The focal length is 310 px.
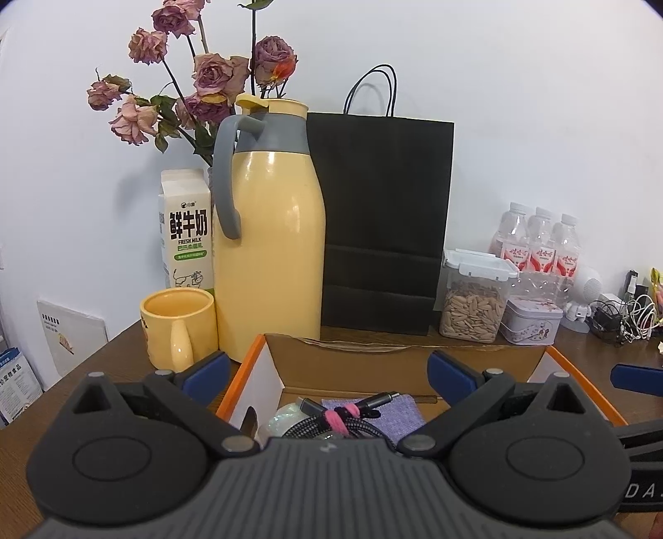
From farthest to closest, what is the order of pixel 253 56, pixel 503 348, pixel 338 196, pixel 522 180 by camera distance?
pixel 522 180, pixel 338 196, pixel 253 56, pixel 503 348

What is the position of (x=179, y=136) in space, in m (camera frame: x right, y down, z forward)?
(-0.228, -0.215, 0.397)

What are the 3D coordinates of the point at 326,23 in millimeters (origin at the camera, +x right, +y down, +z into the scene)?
(-5, -481, 442)

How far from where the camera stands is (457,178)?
50.5cm

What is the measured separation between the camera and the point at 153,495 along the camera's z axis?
38 millimetres

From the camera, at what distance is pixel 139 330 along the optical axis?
40.2 cm

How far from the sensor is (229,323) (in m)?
0.350

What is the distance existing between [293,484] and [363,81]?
58.0 centimetres

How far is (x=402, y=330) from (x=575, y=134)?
543mm

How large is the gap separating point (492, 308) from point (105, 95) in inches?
28.36

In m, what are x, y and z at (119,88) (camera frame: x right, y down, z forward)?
(-0.352, -0.315, 0.356)

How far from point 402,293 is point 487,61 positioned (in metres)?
0.474

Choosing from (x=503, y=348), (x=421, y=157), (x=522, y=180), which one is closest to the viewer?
(x=503, y=348)

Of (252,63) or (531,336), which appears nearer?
(252,63)

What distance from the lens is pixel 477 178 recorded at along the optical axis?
0.499m

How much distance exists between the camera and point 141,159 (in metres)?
0.565

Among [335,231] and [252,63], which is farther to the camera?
[335,231]

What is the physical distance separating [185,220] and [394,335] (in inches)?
14.07

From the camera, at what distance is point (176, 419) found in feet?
0.222

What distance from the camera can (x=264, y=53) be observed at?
0.313 metres

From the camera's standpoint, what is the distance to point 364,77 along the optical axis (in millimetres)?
464

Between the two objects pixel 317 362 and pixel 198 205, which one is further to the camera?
pixel 198 205

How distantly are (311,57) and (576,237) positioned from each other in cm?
61.3
